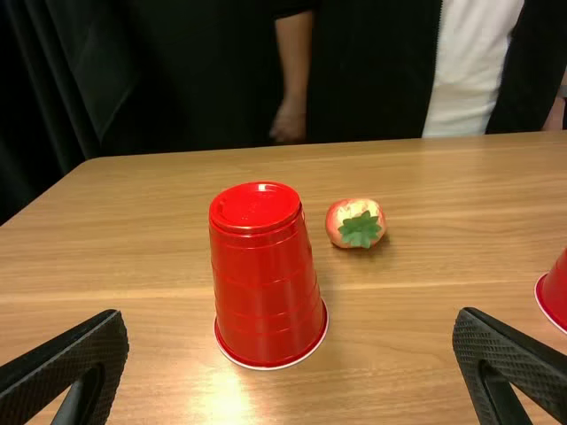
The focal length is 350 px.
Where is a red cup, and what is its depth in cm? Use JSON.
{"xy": [272, 319], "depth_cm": 23.4}
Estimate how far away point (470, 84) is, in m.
0.583
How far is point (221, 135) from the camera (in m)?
0.681
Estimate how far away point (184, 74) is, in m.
0.625
